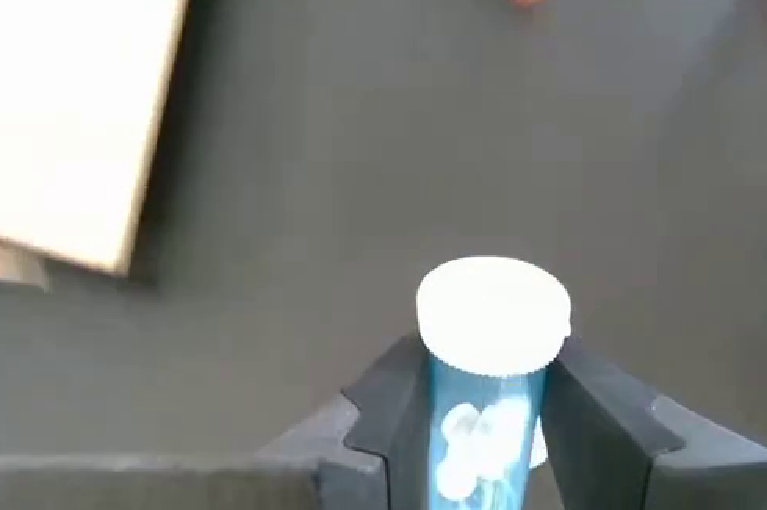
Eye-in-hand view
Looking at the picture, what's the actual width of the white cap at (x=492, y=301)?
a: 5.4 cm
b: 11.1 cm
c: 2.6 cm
c

